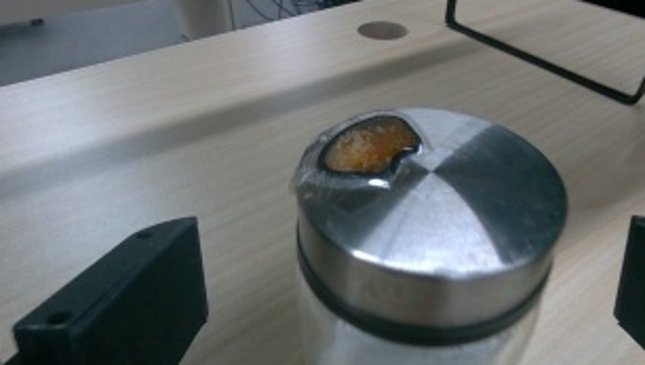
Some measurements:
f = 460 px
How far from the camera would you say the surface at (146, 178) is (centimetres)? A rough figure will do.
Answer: 31 cm
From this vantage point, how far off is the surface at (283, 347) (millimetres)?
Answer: 209 mm
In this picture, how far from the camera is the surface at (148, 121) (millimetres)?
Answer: 369 mm
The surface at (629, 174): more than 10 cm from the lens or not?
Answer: yes
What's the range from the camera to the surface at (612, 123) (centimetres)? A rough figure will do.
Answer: 35 cm
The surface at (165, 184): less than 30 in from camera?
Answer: yes
